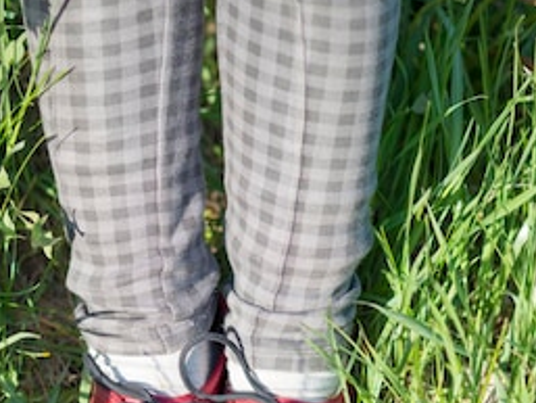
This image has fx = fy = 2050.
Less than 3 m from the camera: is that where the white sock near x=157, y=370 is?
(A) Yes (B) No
A
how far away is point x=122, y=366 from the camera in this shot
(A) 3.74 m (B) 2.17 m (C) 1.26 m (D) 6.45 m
C
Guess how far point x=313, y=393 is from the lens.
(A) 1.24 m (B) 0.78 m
A
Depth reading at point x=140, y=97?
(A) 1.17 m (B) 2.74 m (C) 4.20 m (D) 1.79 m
A
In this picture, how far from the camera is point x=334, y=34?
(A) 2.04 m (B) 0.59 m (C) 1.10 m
C
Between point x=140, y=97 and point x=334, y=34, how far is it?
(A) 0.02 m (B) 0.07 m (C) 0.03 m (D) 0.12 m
D
